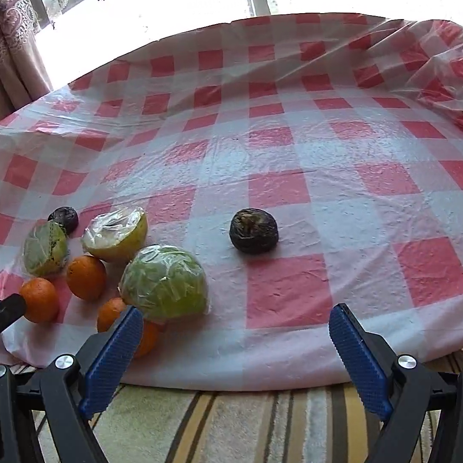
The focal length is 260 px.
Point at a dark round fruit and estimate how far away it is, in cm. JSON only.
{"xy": [255, 234], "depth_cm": 18.6}
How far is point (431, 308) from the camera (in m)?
0.132
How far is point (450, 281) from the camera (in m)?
0.139
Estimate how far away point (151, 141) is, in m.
0.406
